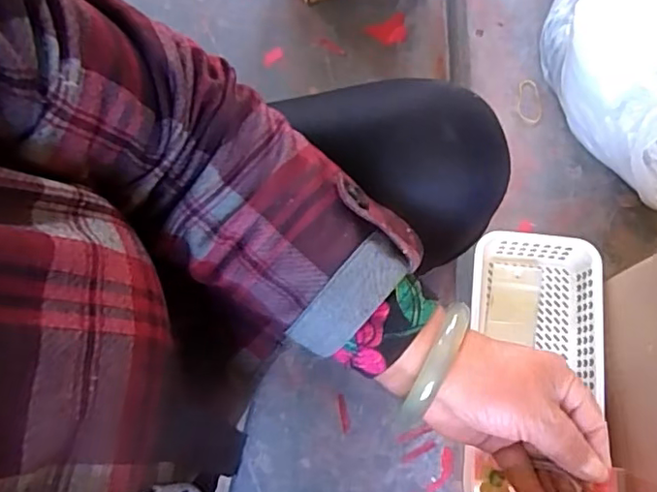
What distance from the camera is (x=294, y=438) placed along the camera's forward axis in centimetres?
77.9

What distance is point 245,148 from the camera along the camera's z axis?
33.7 cm

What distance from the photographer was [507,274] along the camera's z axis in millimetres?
615

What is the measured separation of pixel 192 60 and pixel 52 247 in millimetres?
147

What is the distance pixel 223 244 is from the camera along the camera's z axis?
13.26 inches

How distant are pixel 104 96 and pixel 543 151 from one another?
1.720ft

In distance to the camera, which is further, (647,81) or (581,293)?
(581,293)

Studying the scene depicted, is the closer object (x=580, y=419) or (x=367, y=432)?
(x=580, y=419)

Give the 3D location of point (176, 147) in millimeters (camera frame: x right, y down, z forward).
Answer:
(-77, -52, 317)

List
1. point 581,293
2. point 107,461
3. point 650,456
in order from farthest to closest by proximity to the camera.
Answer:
point 581,293 → point 650,456 → point 107,461

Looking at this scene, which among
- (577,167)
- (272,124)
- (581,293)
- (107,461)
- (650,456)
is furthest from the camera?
(577,167)

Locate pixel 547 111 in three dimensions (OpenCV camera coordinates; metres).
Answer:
(0.263, -0.160, 0.666)

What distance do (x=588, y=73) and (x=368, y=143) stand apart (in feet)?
1.027

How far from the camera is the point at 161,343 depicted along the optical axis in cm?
29.1

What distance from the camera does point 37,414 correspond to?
22.5 cm

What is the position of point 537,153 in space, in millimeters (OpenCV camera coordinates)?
(248, -109, 660)

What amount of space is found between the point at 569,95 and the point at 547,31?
0.102m

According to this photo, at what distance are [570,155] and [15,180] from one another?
0.584 m

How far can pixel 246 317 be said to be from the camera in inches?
17.89

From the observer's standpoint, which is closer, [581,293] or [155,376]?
[155,376]

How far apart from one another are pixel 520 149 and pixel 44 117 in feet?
1.779

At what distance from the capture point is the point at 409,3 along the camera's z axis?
37.73 inches

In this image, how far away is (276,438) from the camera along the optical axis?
2.561 feet
